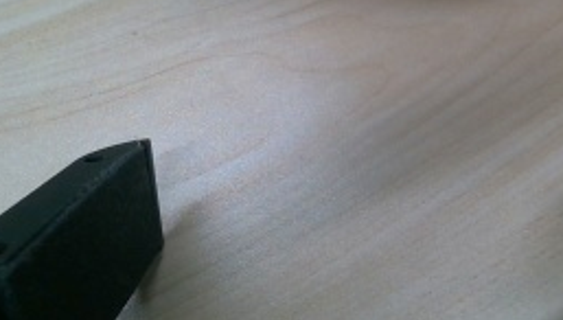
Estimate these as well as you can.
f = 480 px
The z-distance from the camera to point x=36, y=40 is 5.3 in.
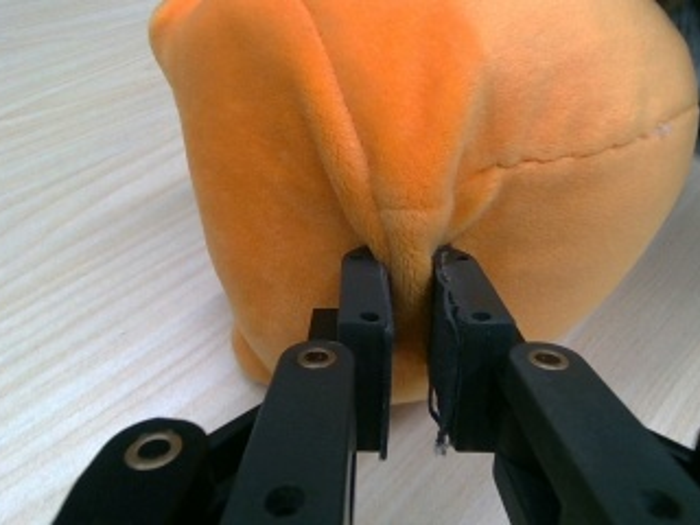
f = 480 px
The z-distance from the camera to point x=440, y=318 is 3.4 in.
